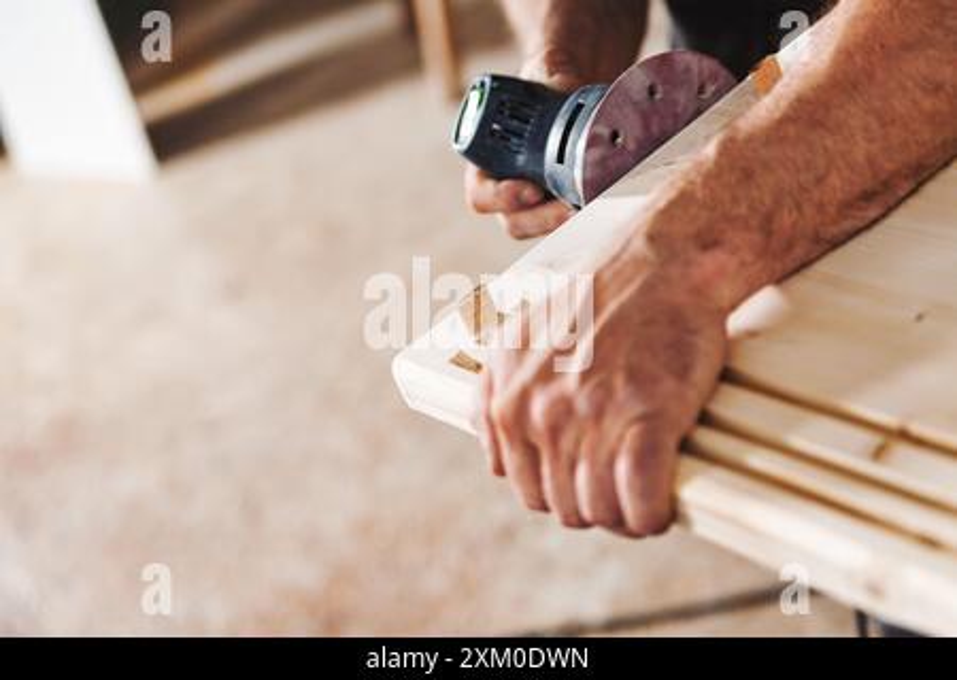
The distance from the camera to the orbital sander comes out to 35.0 inches.
